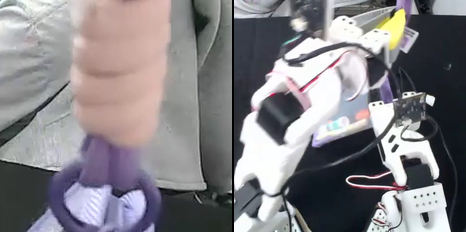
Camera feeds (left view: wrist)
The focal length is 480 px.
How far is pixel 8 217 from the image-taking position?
410mm

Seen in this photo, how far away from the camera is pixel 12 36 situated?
61.4 centimetres

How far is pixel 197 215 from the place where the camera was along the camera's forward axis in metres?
0.439

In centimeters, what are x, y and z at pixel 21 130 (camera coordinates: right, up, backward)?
(-12.9, -2.0, -64.9)

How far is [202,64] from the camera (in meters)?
0.625

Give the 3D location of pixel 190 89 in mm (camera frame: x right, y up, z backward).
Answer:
(95, 33, -613)

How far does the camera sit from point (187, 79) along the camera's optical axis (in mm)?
609

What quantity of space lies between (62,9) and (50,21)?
23 millimetres

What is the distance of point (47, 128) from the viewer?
618mm

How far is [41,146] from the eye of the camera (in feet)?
2.024

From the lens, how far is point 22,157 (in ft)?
2.063

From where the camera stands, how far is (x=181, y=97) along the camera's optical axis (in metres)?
0.610

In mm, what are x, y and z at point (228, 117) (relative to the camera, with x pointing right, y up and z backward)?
(163, -2, -696)
